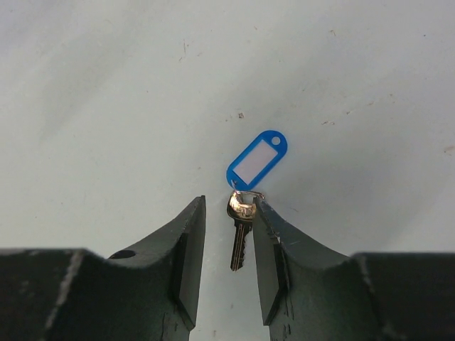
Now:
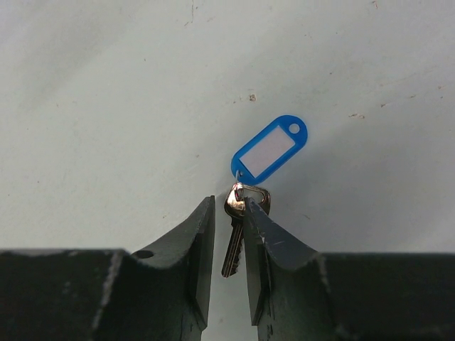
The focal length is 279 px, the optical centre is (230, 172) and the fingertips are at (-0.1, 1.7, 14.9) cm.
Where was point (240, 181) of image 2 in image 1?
[235, 188]
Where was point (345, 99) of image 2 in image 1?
[316, 110]
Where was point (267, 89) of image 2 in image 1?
[252, 108]
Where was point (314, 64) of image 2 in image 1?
[289, 84]
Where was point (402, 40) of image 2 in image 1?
[357, 59]
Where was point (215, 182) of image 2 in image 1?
[215, 190]
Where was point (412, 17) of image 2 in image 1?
[363, 41]
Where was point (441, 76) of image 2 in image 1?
[391, 85]
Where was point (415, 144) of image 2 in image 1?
[378, 142]
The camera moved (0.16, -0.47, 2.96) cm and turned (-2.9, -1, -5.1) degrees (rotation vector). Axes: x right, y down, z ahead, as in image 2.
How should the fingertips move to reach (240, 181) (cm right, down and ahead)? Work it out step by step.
Same point in image 1: (235, 188)
Lens distortion: small
Without the rotation = (235, 188) rotated by (2.9, 1, 5.1) degrees = (239, 174)
Parallax in y = 174 − 181 = -7 px, too small to triangulate
Estimated depth ≈ 15.8 cm
Right of the camera = (x − centre x) × depth ÷ focal length = (240 − 230) × 15.8 ÷ 279 = 0.6 cm
Down from the camera = (y − centre y) × depth ÷ focal length = (181 − 172) × 15.8 ÷ 279 = 0.5 cm
From the fingertips = (right, down, depth) − fingertips = (0.6, 0.5, 15.8) − (-0.1, 1.7, 14.9) = (0.7, -1.2, 0.9) cm
Between the fingers? maybe
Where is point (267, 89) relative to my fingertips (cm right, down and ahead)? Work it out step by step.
Same point in image 1: (252, 108)
Lens distortion: small
Without the rotation = (252, 108) rotated by (2.9, 1, 5.1) degrees = (264, 95)
Parallax in y = 95 − 89 = 6 px, too small to triangulate
Estimated depth ≈ 16.2 cm
Right of the camera = (x − centre x) × depth ÷ focal length = (267 − 230) × 16.2 ÷ 279 = 2.1 cm
Down from the camera = (y − centre y) × depth ÷ focal length = (89 − 172) × 16.2 ÷ 279 = -4.8 cm
From the fingertips = (right, down, depth) − fingertips = (2.1, -4.8, 16.2) − (-0.1, 1.7, 14.9) = (2.2, -6.5, 1.3) cm
Between the fingers? no
